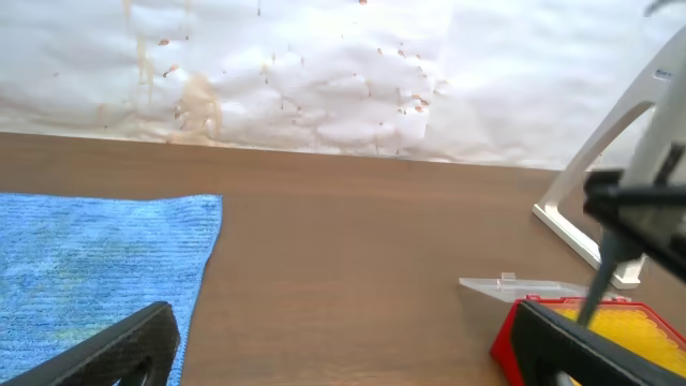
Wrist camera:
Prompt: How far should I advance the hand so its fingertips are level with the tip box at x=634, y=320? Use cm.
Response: 14.3 centimeters

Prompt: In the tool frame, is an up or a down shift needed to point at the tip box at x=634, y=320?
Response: Down

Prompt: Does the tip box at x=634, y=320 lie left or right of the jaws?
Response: Right

